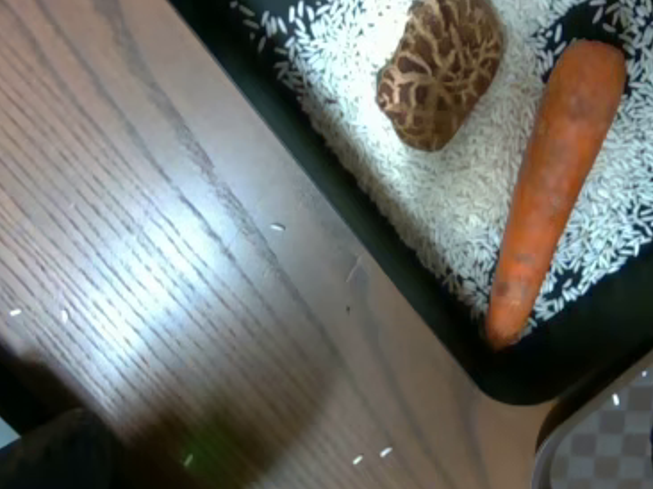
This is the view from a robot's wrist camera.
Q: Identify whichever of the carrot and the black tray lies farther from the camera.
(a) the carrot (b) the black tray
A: (b)
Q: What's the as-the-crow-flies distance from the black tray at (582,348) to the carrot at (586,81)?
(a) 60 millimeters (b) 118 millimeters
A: (b)
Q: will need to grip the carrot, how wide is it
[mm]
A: 24 millimeters
